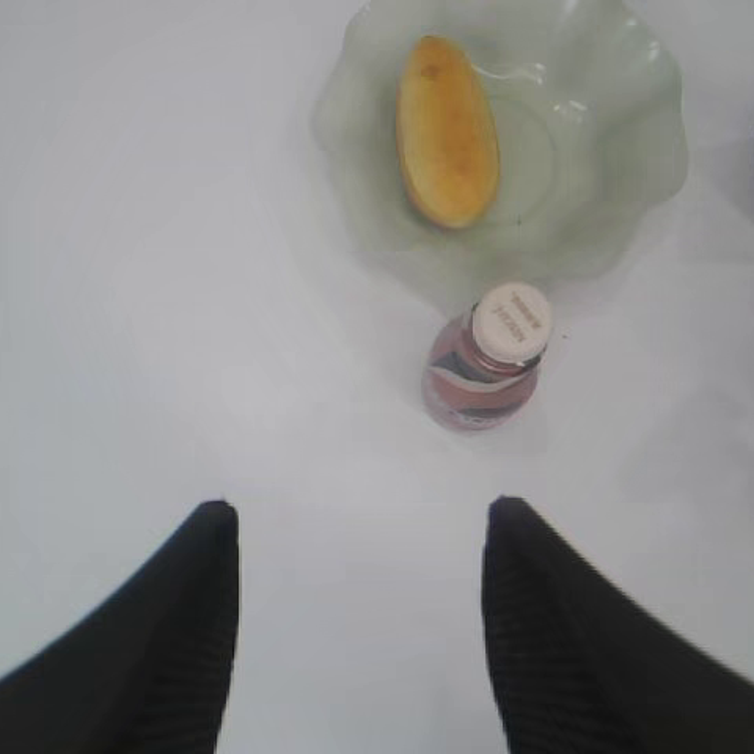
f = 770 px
Question: Where do I need to move, side to side and up and down, to be pointing at the plate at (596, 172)? Report lengths in mm. Reply in plain English.
Answer: I'd say 154 mm right and 1 mm up.

Question: Is the bread positioned less than 170 mm from the arm's fingertips? (yes/no)
Answer: No.

Question: Relative to my fingertips, how far to the side is the coffee? Report lengths in mm. Reply in plain English.
Answer: From here, 57 mm right.

Question: How far is the coffee beyond where the jaws currently end, along the gripper axis? Report lengths in mm. Reply in plain English.
Answer: Approx. 206 mm.

Question: How far forward must the end effector still travel before its fingertips draw level with the plate? Report lengths in mm. Reply in plain English.
Answer: The plate: 403 mm.

